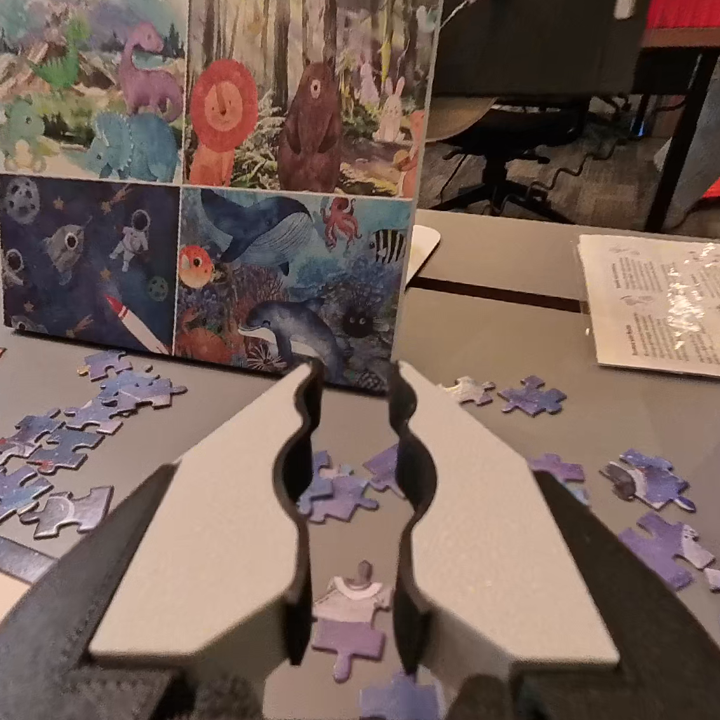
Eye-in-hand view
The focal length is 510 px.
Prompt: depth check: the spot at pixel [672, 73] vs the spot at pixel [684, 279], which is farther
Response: the spot at pixel [672, 73]

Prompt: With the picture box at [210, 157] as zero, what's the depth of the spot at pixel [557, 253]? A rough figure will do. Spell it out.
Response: fifteen centimetres

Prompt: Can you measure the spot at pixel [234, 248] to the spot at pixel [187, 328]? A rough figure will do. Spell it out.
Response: six centimetres

